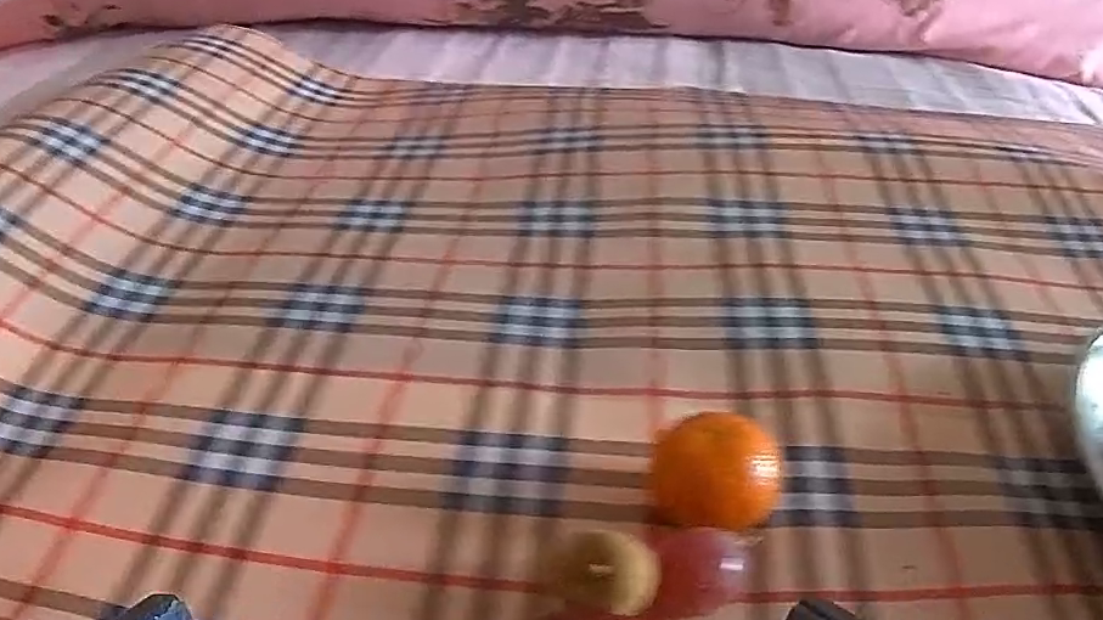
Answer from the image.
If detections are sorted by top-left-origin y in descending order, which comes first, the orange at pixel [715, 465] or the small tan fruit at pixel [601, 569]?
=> the small tan fruit
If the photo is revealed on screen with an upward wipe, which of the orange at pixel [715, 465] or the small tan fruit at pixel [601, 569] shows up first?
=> the small tan fruit
